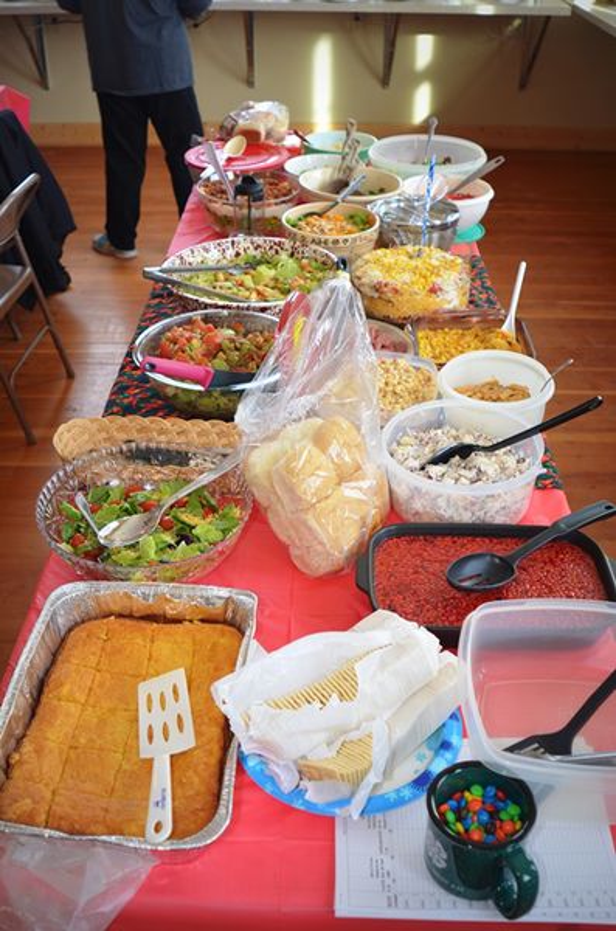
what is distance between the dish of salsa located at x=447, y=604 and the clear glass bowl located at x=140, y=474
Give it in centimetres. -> Roughly 47.5 cm.
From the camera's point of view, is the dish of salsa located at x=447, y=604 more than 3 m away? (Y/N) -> N
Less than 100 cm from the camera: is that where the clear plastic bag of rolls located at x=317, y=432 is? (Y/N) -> N
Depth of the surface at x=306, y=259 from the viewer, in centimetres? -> I'd say 221.0 cm.
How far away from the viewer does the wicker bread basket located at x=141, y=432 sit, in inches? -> It's roughly 68.3 in from the lens.
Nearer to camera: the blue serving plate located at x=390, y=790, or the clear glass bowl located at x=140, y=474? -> Looks like the blue serving plate.
